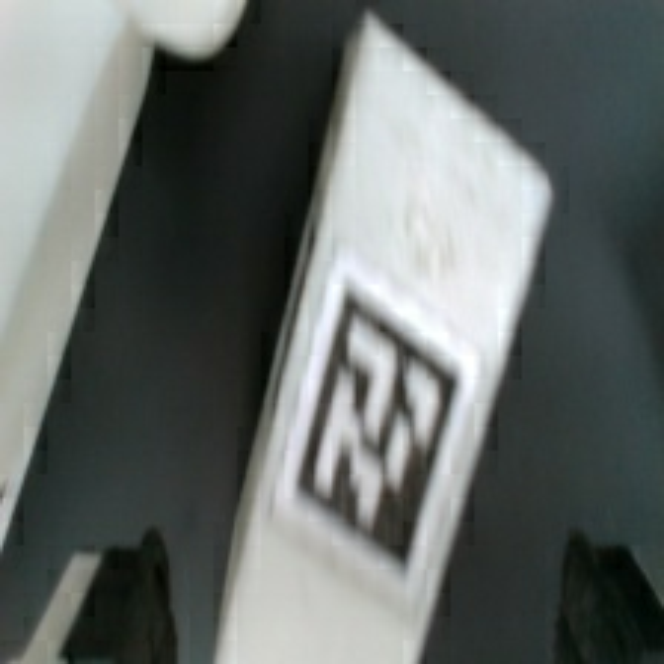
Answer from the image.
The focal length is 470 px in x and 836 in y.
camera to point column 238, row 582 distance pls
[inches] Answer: approximately 3.1 in
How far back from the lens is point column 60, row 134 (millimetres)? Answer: approximately 72 mm
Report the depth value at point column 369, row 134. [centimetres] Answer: approximately 7.2 cm
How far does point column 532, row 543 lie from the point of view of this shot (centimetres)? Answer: approximately 11.4 cm
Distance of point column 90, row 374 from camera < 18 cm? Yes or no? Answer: yes
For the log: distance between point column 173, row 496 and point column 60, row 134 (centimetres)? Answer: approximately 5.1 cm
